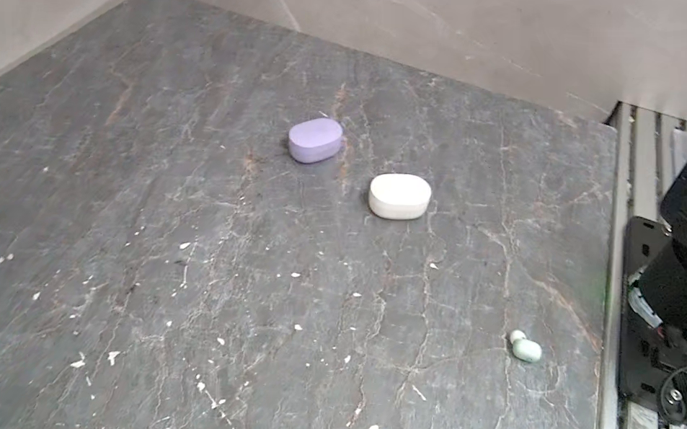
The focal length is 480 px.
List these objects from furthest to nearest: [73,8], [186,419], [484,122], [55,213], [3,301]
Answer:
[73,8]
[484,122]
[55,213]
[3,301]
[186,419]

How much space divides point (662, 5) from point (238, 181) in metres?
0.514

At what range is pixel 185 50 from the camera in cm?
65.8

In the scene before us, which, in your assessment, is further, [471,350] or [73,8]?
[73,8]

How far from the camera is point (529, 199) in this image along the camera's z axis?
20.33 inches

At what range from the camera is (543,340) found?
15.80 inches

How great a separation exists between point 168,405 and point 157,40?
49.7 cm

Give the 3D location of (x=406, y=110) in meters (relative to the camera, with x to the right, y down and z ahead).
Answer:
(0.076, -0.117, 0.605)

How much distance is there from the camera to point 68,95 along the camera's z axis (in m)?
0.573

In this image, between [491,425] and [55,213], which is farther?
[55,213]

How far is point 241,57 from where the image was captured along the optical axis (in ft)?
2.157

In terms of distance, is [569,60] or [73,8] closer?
[569,60]

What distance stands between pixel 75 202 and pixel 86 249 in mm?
60

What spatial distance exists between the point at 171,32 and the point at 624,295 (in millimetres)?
628

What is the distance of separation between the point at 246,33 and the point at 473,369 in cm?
53.5

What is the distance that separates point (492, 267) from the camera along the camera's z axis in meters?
0.450

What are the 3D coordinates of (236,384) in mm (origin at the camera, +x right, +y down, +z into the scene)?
(-81, 120, 353)

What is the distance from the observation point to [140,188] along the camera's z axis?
482mm

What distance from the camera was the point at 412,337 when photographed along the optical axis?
39.2cm

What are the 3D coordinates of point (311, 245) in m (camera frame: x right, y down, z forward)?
(-0.030, 0.028, 0.450)

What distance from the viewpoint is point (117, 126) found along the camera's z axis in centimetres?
54.3

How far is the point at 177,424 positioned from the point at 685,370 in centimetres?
38.4

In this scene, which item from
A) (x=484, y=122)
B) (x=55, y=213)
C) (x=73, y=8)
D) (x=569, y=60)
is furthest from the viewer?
(x=73, y=8)
